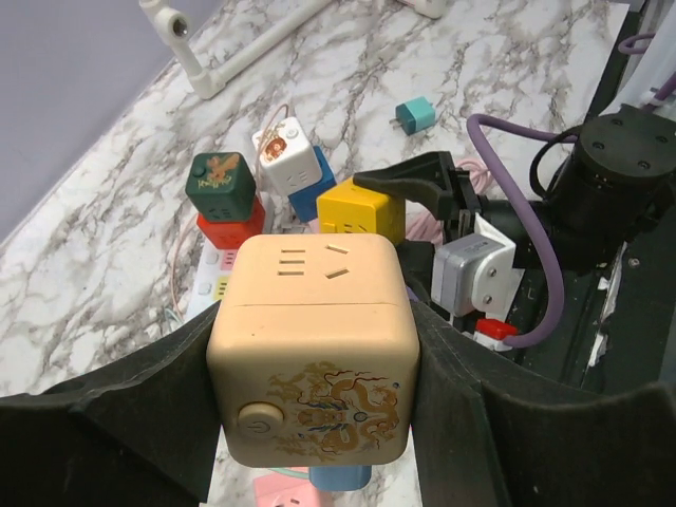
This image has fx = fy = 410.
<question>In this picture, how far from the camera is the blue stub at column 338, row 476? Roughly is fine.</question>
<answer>15 centimetres</answer>
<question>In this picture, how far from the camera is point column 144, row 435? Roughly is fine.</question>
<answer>8 centimetres</answer>
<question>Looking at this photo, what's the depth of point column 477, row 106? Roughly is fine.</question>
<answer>61 centimetres</answer>
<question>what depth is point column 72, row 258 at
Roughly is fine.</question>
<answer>61 centimetres</answer>
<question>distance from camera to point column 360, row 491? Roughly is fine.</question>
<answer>41 centimetres</answer>
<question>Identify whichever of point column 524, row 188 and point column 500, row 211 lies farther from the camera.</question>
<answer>Point column 524, row 188</answer>
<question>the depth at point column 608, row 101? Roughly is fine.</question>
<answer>57 centimetres</answer>
